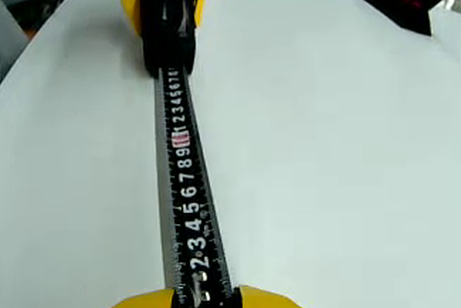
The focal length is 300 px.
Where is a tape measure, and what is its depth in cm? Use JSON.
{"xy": [200, 281], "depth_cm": 11.7}
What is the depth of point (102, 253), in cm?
14.0
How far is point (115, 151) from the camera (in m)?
0.192
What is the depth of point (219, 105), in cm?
22.6
